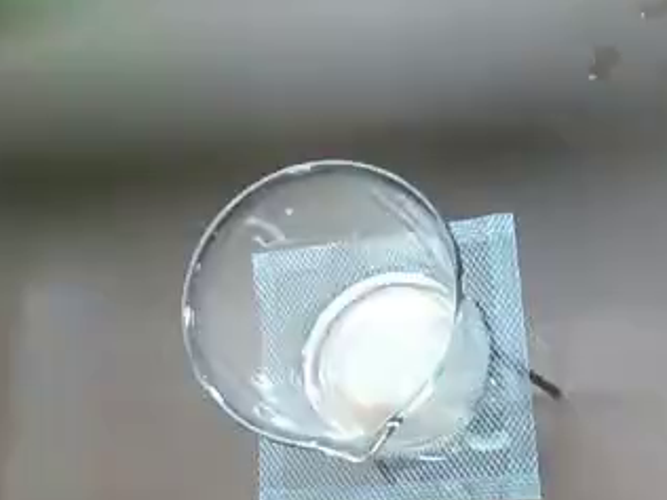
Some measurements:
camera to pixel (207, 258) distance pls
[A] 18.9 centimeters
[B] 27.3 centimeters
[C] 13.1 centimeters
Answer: B
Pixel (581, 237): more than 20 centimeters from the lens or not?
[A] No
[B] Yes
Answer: B
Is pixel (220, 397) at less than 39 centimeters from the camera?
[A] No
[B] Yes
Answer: B
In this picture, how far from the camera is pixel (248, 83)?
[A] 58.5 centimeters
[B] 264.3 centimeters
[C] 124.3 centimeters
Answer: A
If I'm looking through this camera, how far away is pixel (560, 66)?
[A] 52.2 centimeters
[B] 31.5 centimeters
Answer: A
